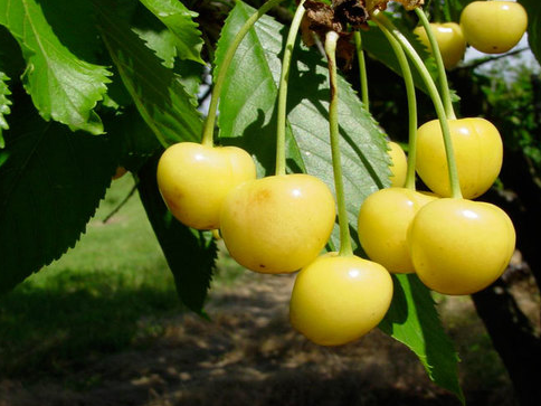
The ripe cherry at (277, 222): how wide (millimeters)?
That'd be about 21 mm.

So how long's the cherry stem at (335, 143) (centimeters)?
Best guess, 4.2 cm.

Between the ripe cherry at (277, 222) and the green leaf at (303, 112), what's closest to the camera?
The ripe cherry, it seems.

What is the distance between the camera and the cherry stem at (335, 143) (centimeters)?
17.8 cm, roughly.

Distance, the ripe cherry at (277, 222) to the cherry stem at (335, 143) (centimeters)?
Estimated: 1.8 cm.

